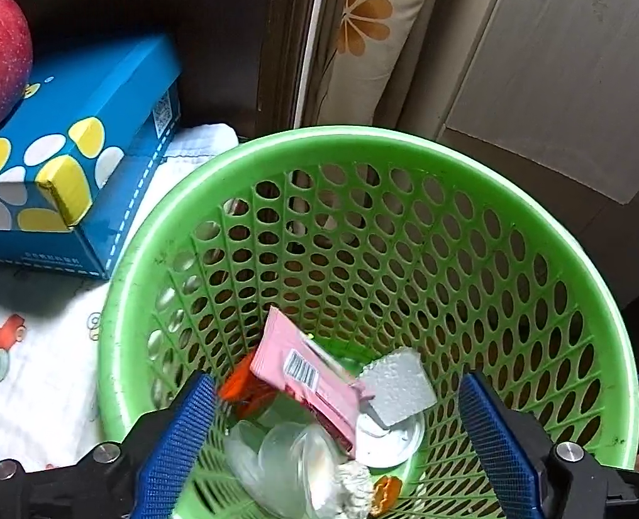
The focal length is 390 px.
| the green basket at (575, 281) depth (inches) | 8.0 |
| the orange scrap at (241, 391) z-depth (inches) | 11.1 |
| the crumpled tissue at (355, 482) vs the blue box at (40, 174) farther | crumpled tissue |
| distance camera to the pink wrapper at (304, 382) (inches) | 11.1 |
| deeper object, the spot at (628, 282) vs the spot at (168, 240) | spot at (628, 282) |
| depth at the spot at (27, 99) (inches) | 6.5 |
